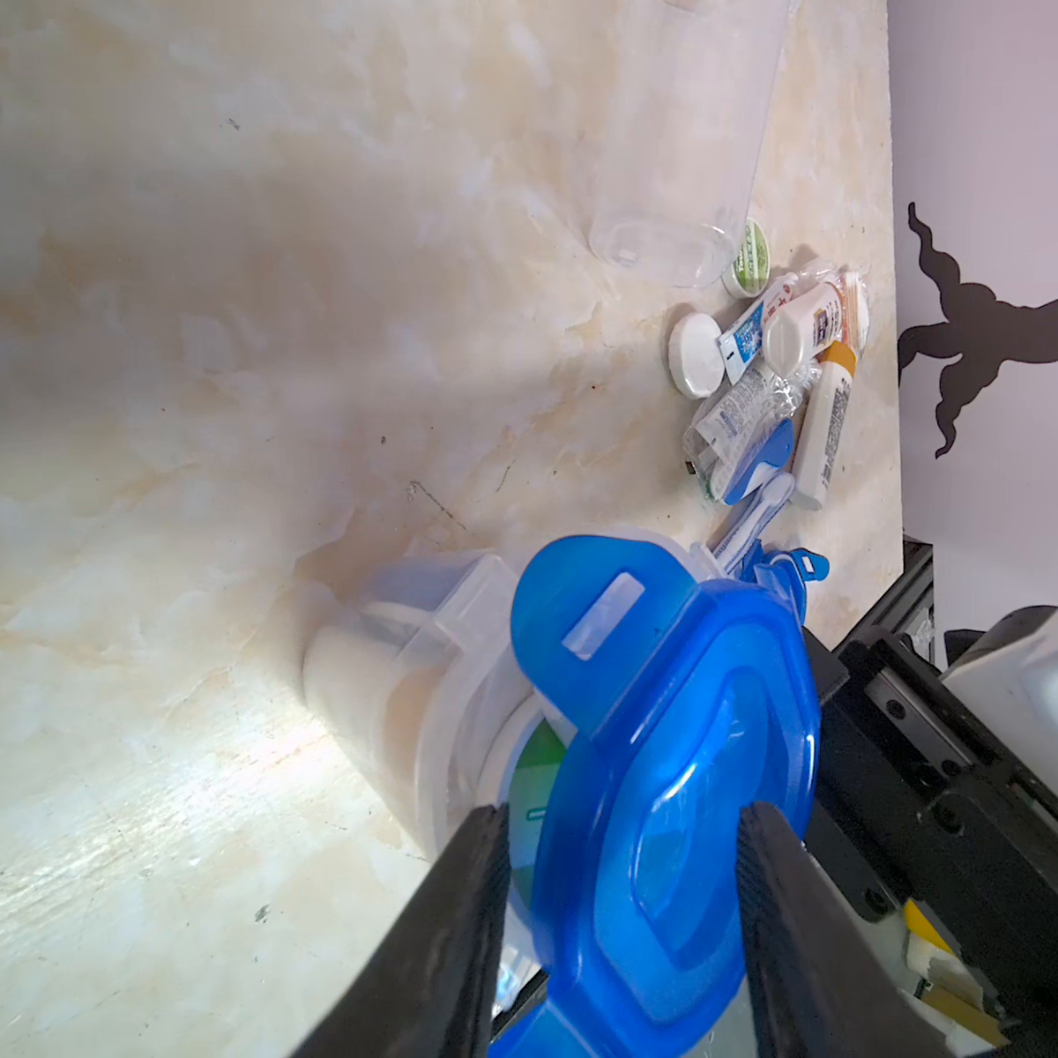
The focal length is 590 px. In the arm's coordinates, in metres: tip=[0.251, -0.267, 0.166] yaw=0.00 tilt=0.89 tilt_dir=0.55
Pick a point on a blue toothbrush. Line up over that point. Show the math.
Blue toothbrush: pixel (747, 522)
Spot straight below the gripper: (617, 842)
Gap right in the picture: about 0.274 m
Gap up in the picture: about 0.026 m
Picture right, in the arm's axes = (cos(yaw), sin(yaw)) = (cos(0.00), sin(0.00)) = (1.000, 0.000)
Picture up, in the arm's axes = (-sin(yaw), cos(yaw)) = (0.000, 1.000)
Move = gap right * picture right + gap up * picture up = 0.274 * (1.000, 0.000) + 0.026 * (0.000, 1.000) = (0.274, 0.026) m
Goal = tip + move = (0.251, -0.267) + (0.274, 0.026) = (0.525, -0.241) m
Length of the move = sqrt(0.274^2 + 0.026^2) = 0.275 m
Lined up to begin with (within 0.02 m)? 0.275 >= 0.02, so no
